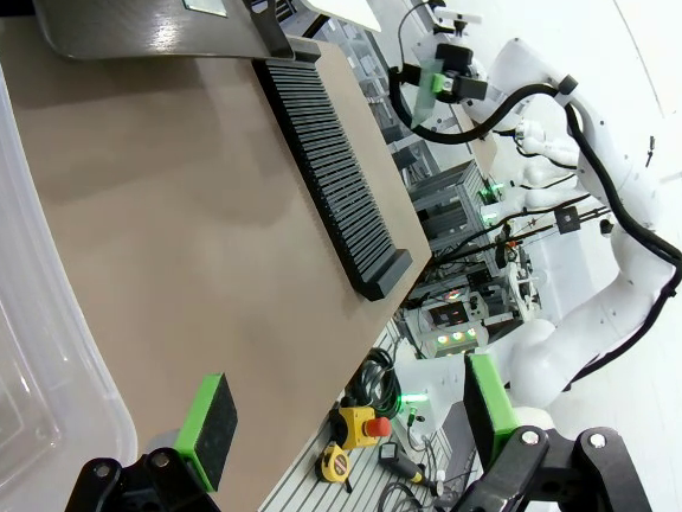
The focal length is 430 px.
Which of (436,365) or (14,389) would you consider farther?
(436,365)

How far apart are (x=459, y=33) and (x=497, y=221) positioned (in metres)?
2.103

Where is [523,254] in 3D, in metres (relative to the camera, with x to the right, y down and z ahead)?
(1.225, -0.011, 2.704)

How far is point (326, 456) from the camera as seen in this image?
0.705 meters

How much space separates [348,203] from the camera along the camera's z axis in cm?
75.3

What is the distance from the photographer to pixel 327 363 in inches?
23.81

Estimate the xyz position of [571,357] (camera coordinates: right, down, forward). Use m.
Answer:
(0.460, 0.203, 0.759)

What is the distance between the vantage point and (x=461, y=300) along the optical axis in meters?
2.851

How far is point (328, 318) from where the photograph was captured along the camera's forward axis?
0.639 m

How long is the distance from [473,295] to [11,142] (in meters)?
2.850

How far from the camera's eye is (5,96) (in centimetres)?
20.9

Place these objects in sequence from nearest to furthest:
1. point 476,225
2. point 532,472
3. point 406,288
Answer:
point 532,472 < point 406,288 < point 476,225

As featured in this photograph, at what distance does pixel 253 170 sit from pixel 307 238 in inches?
5.26

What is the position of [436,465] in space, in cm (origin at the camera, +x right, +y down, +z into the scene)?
(26.3, 57.3, 106.5)

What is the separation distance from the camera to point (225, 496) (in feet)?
1.271

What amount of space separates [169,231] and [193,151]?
0.120 m

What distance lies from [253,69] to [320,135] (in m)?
0.166

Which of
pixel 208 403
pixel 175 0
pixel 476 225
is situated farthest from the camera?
pixel 476 225

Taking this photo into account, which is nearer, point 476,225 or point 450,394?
point 450,394

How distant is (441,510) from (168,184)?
108.5cm

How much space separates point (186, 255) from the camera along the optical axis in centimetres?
44.8

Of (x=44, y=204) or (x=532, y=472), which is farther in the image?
(x=44, y=204)

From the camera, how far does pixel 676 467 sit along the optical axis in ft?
7.811
